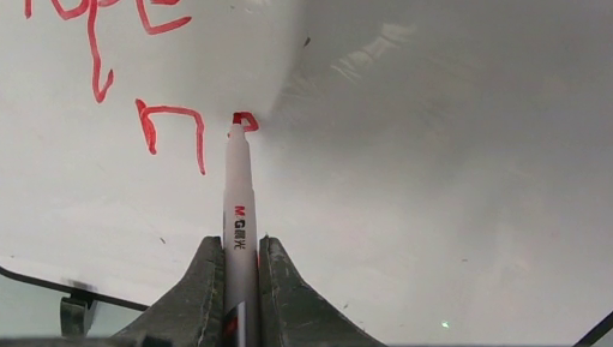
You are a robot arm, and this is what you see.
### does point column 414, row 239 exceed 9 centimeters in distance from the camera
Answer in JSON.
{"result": true}

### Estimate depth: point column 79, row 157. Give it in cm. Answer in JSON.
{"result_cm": 20.5}

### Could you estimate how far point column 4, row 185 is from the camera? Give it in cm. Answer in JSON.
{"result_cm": 21.9}

